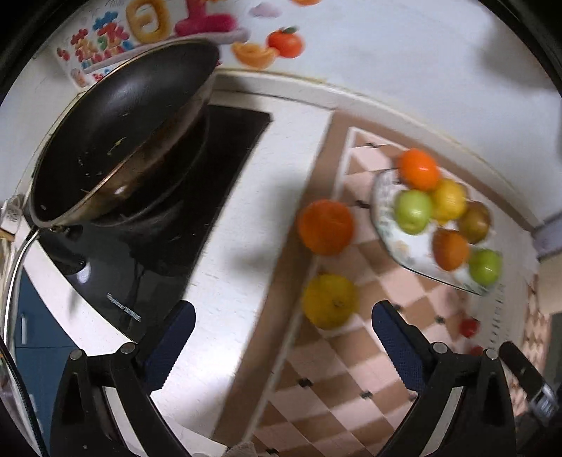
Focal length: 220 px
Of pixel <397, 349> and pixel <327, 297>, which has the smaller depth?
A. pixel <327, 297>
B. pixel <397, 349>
B
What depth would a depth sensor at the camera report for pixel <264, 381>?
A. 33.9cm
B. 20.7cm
B
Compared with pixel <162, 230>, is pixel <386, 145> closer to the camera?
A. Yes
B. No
B
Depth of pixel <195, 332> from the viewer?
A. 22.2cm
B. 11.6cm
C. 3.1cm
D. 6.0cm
A
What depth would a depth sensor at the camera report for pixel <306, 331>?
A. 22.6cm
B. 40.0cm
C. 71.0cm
A
